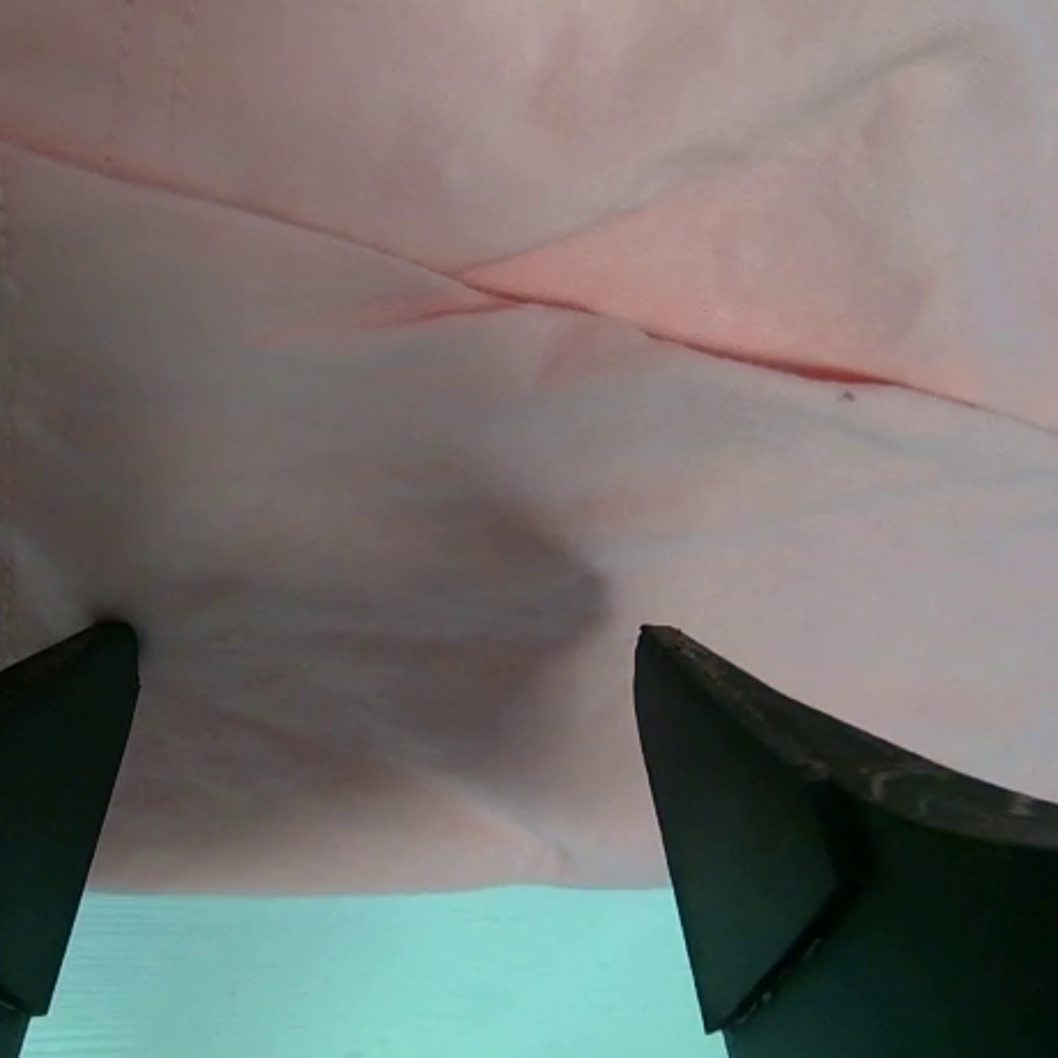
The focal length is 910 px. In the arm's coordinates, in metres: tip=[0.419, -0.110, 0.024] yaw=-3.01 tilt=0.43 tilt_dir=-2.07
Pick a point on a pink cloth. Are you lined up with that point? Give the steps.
Pink cloth: at (297, 327)
Where the gripper would land: (365, 611)
Offset right in the image: about -0.008 m
Offset up in the image: about 0.051 m
Image right, in the arm's axes = (cos(yaw), sin(yaw)) = (cos(-3.01), sin(-3.01)) = (-0.991, -0.131)
Image up, in the arm's axes = (-sin(yaw), cos(yaw)) = (0.131, -0.991)
Move = offset right * image right + offset up * image up = -0.008 * (-0.991, -0.131) + 0.051 * (0.131, -0.991) = (0.015, -0.049) m
New position = tip + move = (0.419, -0.110) + (0.015, -0.049) = (0.434, -0.159) m
Length of the move = sqrt(0.015^2 + (-0.049)^2) = 0.051 m
Lined up (within 0.02 m)? 0.051 >= 0.02, so no
